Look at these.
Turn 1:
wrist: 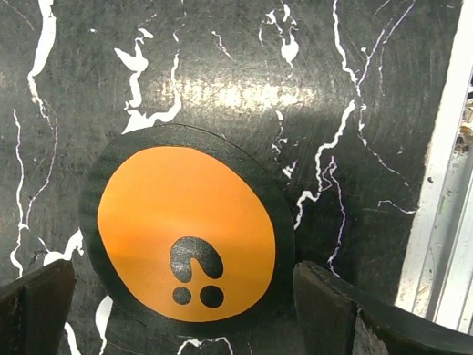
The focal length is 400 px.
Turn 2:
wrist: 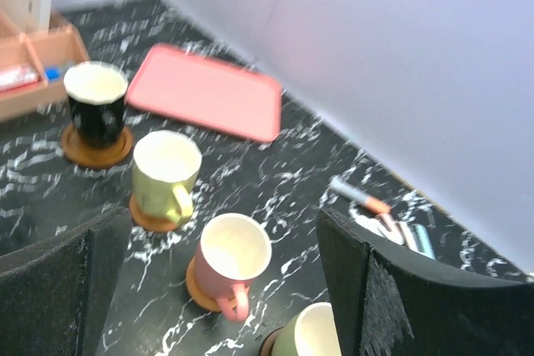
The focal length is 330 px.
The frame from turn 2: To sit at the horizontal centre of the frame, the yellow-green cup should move right.
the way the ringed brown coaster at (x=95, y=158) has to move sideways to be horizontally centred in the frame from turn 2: right.
